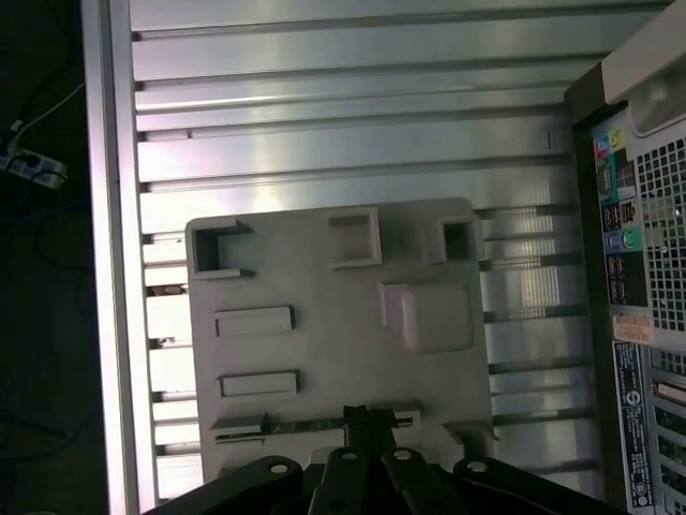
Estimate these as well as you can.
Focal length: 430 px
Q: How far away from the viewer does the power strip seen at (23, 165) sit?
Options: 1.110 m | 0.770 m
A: 1.110 m
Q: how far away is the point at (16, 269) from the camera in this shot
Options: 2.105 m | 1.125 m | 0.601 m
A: 1.125 m
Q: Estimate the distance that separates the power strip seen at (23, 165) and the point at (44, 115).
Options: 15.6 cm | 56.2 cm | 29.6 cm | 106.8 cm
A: 15.6 cm
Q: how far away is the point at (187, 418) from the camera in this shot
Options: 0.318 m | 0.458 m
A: 0.318 m
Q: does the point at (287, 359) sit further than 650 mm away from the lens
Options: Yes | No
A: No
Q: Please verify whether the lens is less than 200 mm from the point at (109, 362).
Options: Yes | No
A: No
